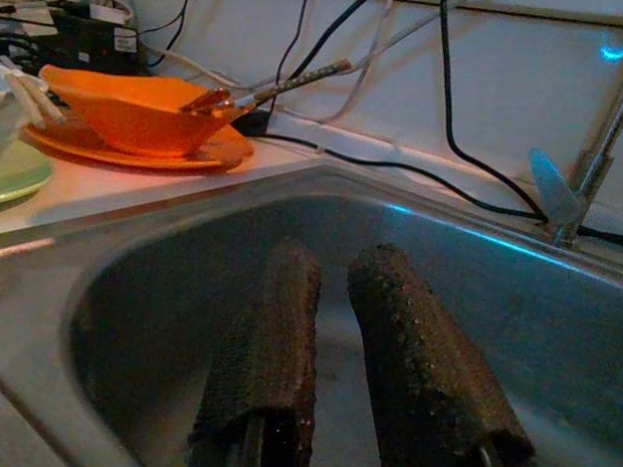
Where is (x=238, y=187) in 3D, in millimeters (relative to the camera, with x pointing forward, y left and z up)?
(388, 71, 44)

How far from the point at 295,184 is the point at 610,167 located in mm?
320

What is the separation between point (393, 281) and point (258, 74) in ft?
1.869

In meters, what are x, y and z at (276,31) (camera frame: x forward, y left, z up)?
(0.549, 0.048, 0.277)

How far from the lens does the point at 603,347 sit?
14.22 inches

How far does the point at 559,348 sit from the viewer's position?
1.255ft

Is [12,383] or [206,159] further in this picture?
[206,159]

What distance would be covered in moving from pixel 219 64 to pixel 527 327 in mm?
552

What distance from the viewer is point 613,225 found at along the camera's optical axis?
41.9 cm

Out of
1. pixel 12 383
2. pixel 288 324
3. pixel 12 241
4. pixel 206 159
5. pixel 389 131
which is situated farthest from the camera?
pixel 389 131

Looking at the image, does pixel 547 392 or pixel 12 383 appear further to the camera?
pixel 547 392

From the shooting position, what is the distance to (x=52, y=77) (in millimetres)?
391

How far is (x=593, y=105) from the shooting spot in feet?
1.274

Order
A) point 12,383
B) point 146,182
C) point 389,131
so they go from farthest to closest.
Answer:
point 389,131 > point 146,182 > point 12,383

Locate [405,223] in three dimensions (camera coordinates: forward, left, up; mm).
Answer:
(429, -99, 10)

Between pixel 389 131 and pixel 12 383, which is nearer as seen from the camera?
pixel 12 383

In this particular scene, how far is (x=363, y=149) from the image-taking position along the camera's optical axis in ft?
1.770

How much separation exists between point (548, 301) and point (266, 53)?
0.468 metres

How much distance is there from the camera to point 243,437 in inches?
2.22

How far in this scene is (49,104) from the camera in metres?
0.253

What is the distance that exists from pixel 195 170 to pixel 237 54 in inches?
11.46

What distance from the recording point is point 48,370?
154 mm

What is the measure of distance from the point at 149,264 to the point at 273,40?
0.409 meters
